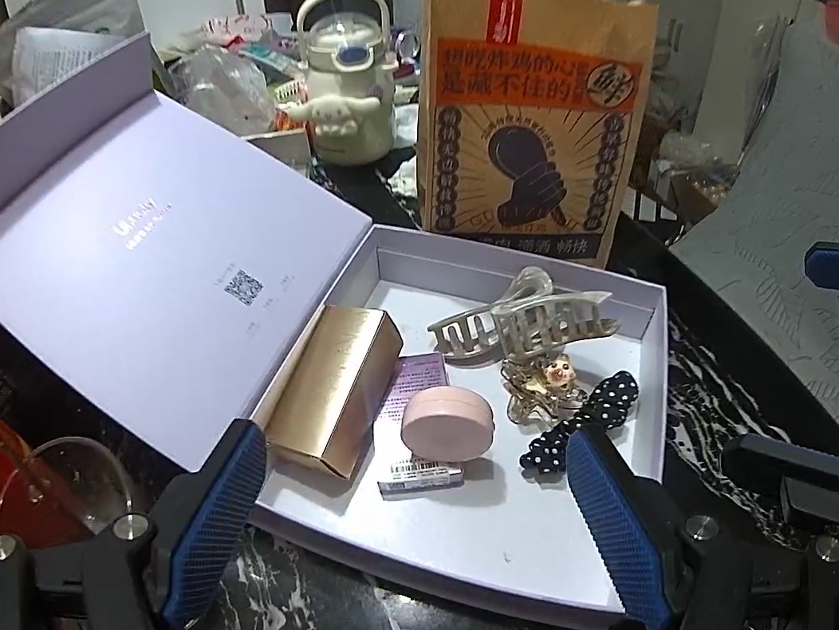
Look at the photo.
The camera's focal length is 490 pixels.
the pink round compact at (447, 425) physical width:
4.7cm
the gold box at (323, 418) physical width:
5.6cm
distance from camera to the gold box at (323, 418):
26.1cm
